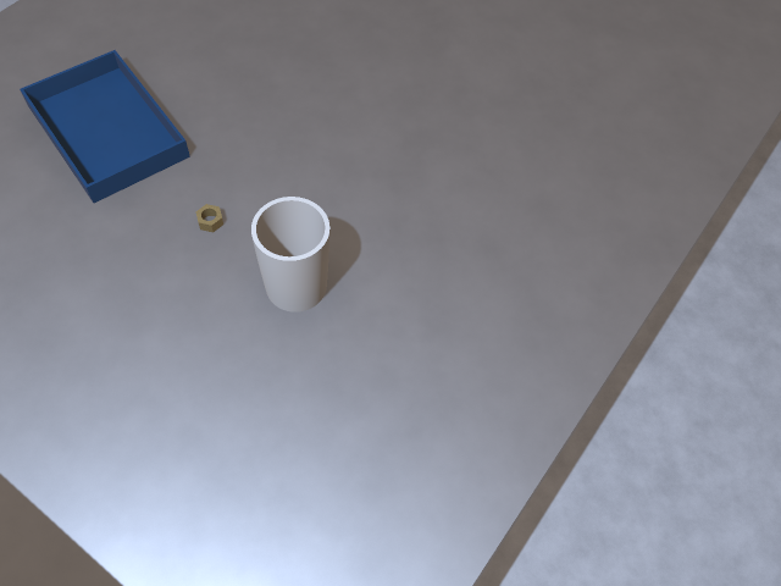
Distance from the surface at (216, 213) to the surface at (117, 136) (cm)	17.1
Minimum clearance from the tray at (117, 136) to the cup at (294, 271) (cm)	18.0
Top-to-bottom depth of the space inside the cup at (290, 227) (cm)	9.7
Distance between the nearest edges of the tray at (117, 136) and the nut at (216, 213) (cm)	7.9
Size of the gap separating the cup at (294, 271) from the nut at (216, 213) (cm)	7.9
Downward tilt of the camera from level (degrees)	60
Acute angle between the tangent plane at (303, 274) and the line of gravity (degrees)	2
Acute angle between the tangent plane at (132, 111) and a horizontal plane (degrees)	0
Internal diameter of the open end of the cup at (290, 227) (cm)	6.4
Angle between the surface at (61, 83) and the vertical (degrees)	1
